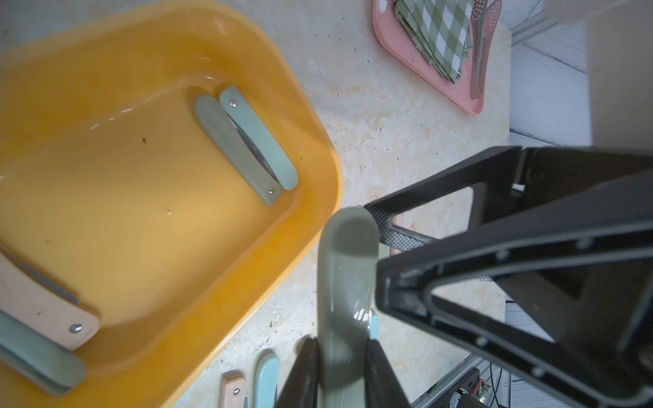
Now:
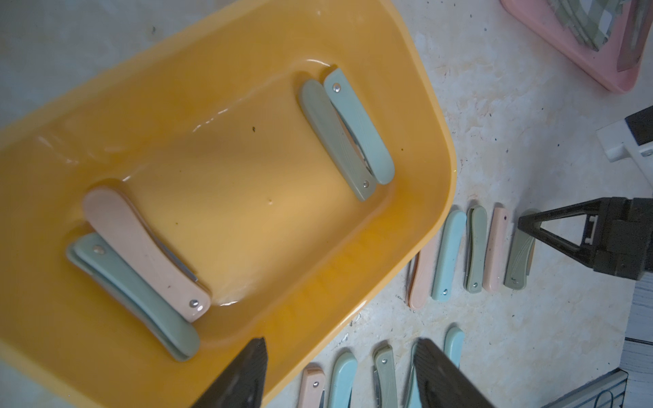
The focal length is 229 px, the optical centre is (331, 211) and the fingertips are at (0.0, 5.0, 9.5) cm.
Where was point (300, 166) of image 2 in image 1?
[201, 175]
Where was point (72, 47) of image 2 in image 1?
out of view
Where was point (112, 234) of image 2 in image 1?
out of view
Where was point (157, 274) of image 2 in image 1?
[21, 301]
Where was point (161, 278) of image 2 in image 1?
[27, 305]
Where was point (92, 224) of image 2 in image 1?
out of view
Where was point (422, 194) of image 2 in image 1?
[320, 195]
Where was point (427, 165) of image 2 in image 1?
[321, 169]
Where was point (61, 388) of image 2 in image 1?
out of view
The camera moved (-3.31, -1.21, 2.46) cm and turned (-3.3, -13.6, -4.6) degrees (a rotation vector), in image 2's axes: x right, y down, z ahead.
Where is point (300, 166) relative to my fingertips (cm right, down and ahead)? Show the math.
Same point in image 1: (201, 175)
Lens distortion: small
Without the rotation = (201, 175) rotated by (3.3, 13.6, 4.6) degrees = (268, 158)
Disparity in x = 268 - 300 = -32 px
Pixels from centre = 268 - 331 = -63 px
Depth = (focal length · move right - pixels from centre · move ahead) / disparity = (229 · (-3.31) - (-63) · 2.46) / (-32) = (-757.99 - (-154.98)) / (-32) = -603.01 / (-32) = 18.8 cm
Right of the camera ≈ -2.6 cm
Down from the camera ≈ -3.5 cm
Offset = (right, down, depth) - fingertips = (-2.6, -3.5, 18.8) - (0.0, 5.0, 9.5) = (-2.6, -8.5, 9.3) cm
Between the fingers? no
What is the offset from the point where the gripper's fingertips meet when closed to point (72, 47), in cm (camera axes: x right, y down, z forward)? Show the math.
Same point in image 1: out of view, so can't triangulate
Depth ≈ 13.3 cm
Right of the camera ≈ -15.1 cm
Down from the camera ≈ -9.0 cm
Offset = (right, down, depth) - fingertips = (-15.1, -9.0, 13.3) - (0.0, 5.0, 9.5) = (-15.1, -14.0, 3.8) cm
Between the fingers? no
